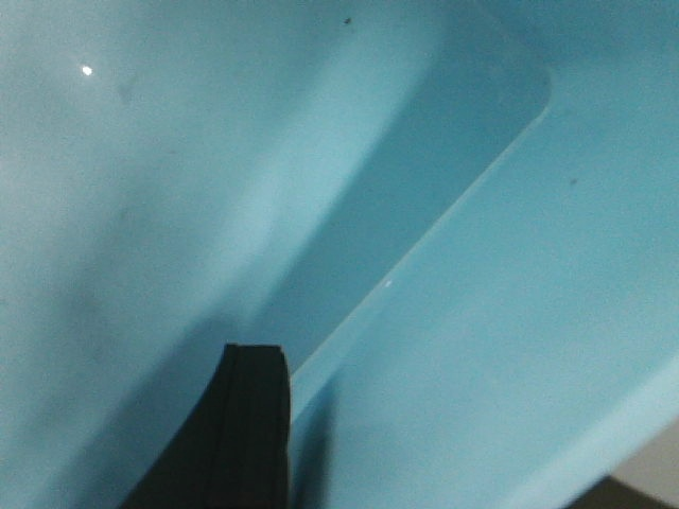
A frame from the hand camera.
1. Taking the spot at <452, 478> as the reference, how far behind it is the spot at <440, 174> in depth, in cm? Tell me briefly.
I'd say 7.2 centimetres.
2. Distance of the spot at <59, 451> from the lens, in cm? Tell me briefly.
Its depth is about 17.5 centimetres.
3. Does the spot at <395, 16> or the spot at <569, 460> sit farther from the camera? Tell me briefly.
That's the spot at <395, 16>.
